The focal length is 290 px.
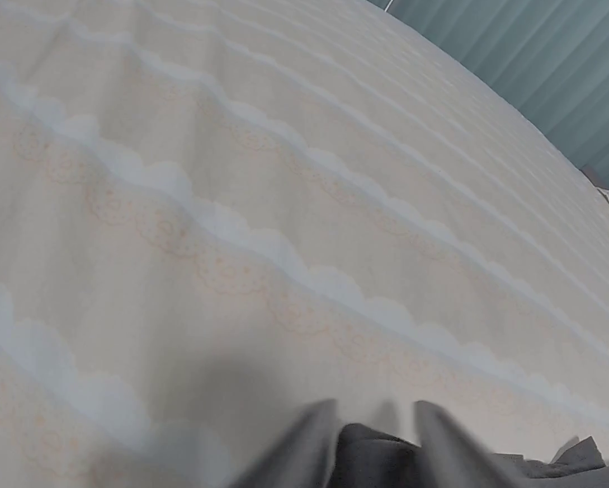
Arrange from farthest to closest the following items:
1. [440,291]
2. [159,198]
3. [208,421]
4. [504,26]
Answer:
[504,26] → [440,291] → [159,198] → [208,421]

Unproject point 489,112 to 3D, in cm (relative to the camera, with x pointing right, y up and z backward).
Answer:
(38.2, 29.2, -50.9)

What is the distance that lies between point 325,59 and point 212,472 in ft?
1.07

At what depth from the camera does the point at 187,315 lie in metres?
0.10

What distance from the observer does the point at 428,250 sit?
15.9 cm

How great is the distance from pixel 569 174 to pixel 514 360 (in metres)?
0.87

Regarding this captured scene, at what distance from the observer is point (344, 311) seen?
11.7 cm

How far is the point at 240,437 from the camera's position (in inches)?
3.07

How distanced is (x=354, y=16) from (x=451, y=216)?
548 mm

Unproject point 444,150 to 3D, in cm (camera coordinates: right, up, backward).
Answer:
(13.5, 9.5, -25.7)

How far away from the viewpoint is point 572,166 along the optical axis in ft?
2.63

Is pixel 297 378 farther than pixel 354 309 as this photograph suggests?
No

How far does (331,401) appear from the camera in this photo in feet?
0.31

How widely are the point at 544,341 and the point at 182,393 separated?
21.8 centimetres

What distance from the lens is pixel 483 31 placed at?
935 millimetres

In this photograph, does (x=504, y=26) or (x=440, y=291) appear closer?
(x=440, y=291)

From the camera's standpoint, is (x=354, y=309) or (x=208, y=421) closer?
(x=208, y=421)

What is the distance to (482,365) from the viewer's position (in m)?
0.12

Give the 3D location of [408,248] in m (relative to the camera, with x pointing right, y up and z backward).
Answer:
(0.057, -0.002, -0.153)

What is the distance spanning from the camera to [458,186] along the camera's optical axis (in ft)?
0.74

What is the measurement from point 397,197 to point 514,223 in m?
0.15

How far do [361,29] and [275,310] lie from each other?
53.7 centimetres

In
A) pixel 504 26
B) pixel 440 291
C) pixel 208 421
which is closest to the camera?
pixel 208 421
